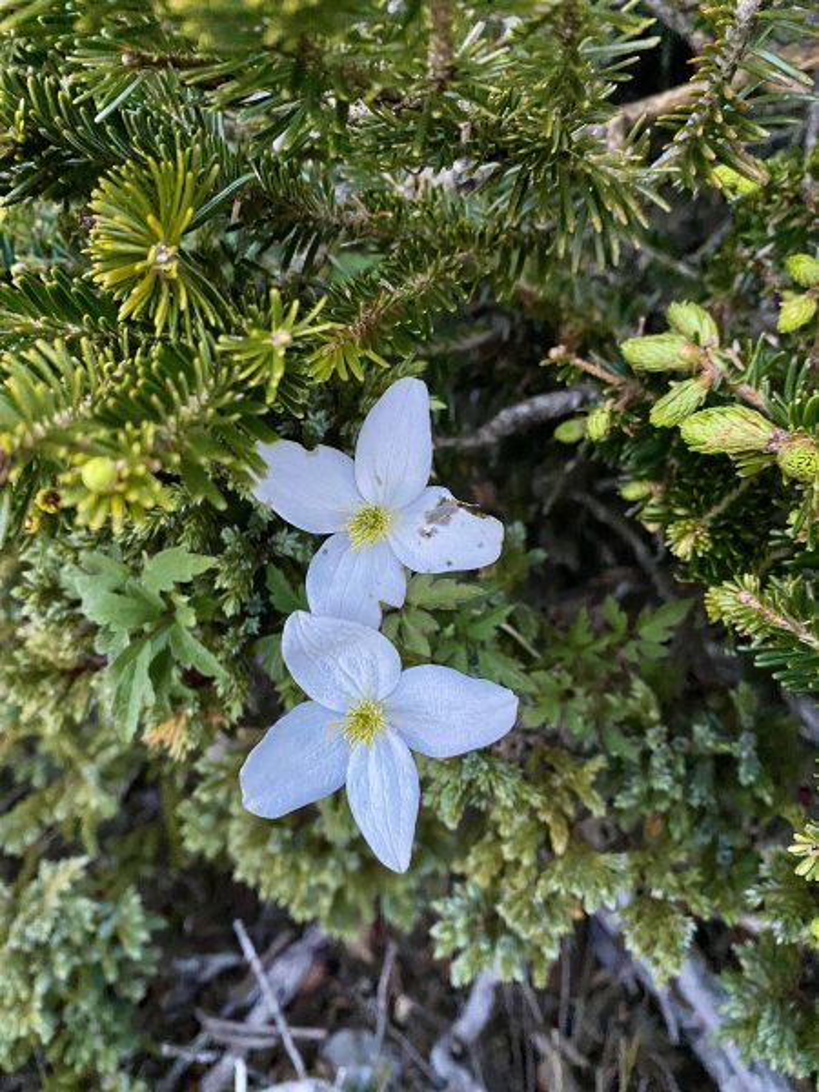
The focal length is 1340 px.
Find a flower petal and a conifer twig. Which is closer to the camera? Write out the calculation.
Flower petal: pixel (384, 798), depth ≈ 28.4 cm
Conifer twig: pixel (521, 417), depth ≈ 38.9 cm
Compare the depths: 28.4 < 38.9
Answer: flower petal
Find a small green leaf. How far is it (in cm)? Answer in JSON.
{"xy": [133, 688], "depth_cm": 30.6}
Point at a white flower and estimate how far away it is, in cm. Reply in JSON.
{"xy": [364, 728], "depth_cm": 28.9}
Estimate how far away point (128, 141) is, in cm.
28.1
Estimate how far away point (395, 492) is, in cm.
28.8
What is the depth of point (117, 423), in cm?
23.7
